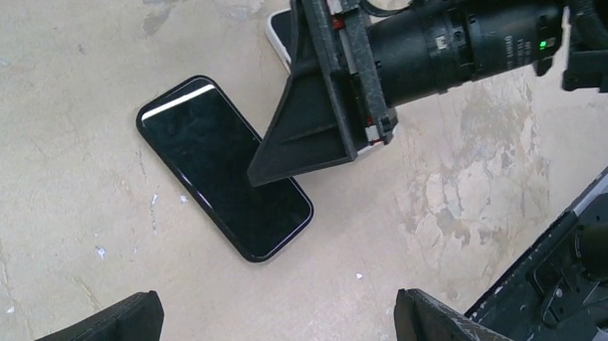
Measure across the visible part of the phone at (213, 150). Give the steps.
Real span ≈ 15.3 cm
Endpoints: (164, 92), (289, 241)
Apparent span = √((289 - 164)² + (241 - 92)²) = 194 px
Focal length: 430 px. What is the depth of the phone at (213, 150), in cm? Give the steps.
Depth = focal length × real span / apparent span = 430 × 15.3 / 194 = 33.9 cm
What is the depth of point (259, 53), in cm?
38.5
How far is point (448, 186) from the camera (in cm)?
44.9
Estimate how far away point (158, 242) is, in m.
0.316
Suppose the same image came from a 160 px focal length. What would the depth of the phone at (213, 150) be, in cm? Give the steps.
Depth = focal length × real span / apparent span = 160 × 15.3 / 194 = 12.6 cm
